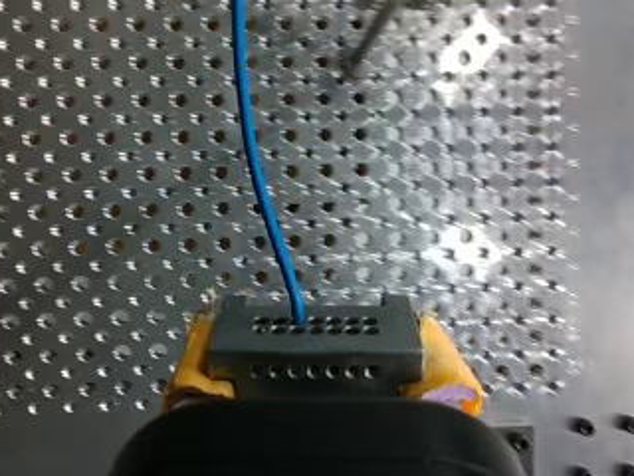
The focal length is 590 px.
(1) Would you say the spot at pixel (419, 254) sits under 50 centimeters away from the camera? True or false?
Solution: True
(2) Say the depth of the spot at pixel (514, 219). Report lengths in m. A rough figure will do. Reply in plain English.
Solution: In this image, the depth of the spot at pixel (514, 219) is roughly 0.35 meters.
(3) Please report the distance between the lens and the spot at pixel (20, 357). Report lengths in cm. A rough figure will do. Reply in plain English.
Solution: Relative to the camera, the spot at pixel (20, 357) sits at a depth of 33 centimeters.
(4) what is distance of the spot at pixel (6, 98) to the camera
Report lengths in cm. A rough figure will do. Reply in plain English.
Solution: Measured from the camera, the spot at pixel (6, 98) is 32 centimeters away.
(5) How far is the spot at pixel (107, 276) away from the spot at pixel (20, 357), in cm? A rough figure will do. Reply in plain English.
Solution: The straight-line distance between the spot at pixel (107, 276) and the spot at pixel (20, 357) is 7 centimeters.
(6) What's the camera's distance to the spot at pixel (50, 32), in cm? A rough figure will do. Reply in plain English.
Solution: Along the camera's viewing axis, the spot at pixel (50, 32) is 32 centimeters out.
